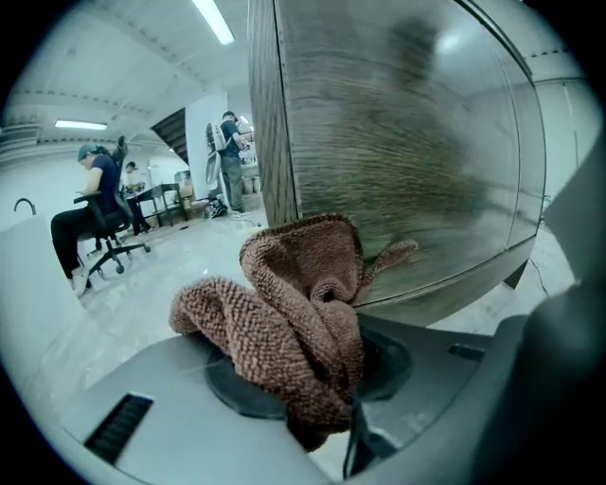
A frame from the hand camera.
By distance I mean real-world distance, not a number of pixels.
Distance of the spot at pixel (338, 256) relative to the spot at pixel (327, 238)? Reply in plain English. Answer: Measured in 3D, the distance from the spot at pixel (327, 238) to the spot at pixel (338, 256) is 1.9 cm.
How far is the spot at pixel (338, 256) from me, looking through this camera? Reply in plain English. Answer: The camera is separated from the spot at pixel (338, 256) by 12.0 cm.
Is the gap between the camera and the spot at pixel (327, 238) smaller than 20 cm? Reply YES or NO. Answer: YES.
